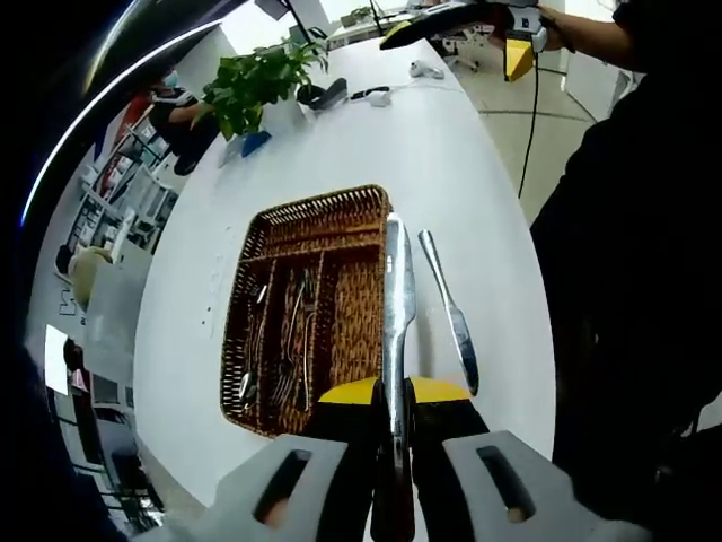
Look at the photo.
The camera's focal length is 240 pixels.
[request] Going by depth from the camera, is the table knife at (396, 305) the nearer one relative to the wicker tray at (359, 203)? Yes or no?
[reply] yes
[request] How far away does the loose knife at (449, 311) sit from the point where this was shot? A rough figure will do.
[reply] The loose knife at (449, 311) sits about 28 centimeters away.
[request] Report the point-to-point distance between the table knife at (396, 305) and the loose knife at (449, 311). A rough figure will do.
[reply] It comes to 18 centimeters.
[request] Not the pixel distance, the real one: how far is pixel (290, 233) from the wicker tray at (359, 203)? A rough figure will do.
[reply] Just about 14 centimeters.
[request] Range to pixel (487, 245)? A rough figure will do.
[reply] Around 30 centimeters.
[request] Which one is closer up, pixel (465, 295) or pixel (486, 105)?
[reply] The closer one is pixel (465, 295).
